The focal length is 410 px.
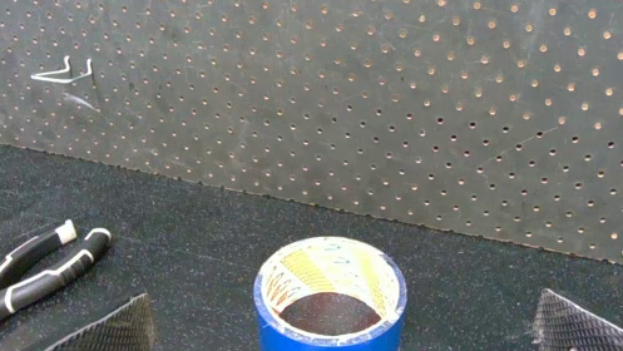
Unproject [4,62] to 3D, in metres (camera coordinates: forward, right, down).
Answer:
(0.467, -0.329, -0.122)

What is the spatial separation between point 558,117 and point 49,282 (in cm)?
39.6

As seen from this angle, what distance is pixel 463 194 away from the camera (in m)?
0.349

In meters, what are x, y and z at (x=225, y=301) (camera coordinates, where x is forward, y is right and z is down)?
(0.307, -0.062, 0.092)

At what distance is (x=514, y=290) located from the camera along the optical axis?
0.306 m

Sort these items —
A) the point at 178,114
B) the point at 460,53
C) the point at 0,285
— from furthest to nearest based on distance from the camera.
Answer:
the point at 178,114 → the point at 0,285 → the point at 460,53

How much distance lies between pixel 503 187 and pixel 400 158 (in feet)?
0.294

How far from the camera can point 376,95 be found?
0.340 metres

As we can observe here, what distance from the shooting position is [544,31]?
0.899 ft

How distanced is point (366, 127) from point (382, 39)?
0.247ft

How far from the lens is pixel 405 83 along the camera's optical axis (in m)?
0.326

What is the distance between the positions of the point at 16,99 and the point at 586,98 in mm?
567

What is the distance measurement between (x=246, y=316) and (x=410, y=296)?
12.1cm

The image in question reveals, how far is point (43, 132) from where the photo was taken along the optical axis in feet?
1.619

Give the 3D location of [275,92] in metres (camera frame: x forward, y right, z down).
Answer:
(0.372, -0.032, -0.075)

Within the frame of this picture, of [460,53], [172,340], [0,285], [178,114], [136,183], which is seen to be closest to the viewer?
[172,340]

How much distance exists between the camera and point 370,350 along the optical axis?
0.226m

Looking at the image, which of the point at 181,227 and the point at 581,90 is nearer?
the point at 581,90

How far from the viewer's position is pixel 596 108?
0.924ft

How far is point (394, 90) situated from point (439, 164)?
2.94 inches

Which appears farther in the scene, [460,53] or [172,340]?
[460,53]

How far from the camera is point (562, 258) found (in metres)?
0.333

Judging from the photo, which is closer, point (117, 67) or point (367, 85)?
point (367, 85)
